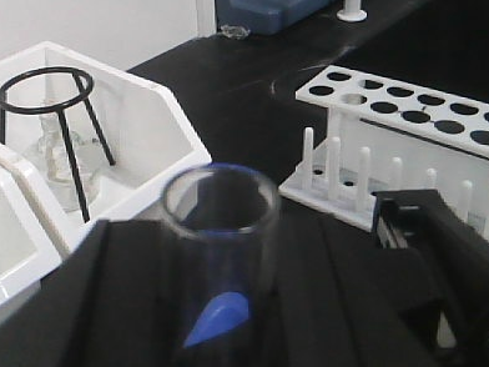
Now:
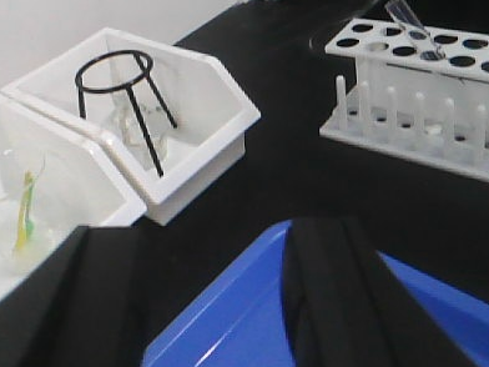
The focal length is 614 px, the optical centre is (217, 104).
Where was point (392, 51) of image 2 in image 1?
[370, 106]
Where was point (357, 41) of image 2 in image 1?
[332, 90]
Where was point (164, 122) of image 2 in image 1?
[99, 157]
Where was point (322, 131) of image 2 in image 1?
[281, 189]
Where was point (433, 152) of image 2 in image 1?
hidden
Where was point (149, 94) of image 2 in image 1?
[85, 121]
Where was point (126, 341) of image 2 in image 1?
on the gripper
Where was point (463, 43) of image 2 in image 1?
[450, 106]
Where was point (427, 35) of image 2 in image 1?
[410, 93]
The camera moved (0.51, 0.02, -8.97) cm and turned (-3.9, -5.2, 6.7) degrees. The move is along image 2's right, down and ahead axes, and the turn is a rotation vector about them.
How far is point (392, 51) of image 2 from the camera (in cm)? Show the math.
Match in image 1: (370, 106)
Lens distortion: small
Without the rotation = (370, 106) rotated by (3.9, 5.2, -6.7) degrees = (428, 42)
Parallax in x = 428 − 392 = 36 px
Pixels from centre = 428 − 217 = 211 px
Depth = (focal length × move right − pixels from centre × move ahead) / parallax = (614 × 0.51 − 211 × (-8.97)) / 36 = (313.14 − (-1892.67)) / 36 = 2205.81 / 36 = 61.3 cm
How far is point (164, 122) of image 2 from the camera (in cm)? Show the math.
Match in image 1: (99, 157)
Lens distortion: small
Without the rotation = (99, 157) rotated by (3.9, 5.2, -6.7) degrees = (161, 125)
Parallax in x = 161 − 164 = -3 px, too small to triangulate
Depth ≈ 70.9 cm
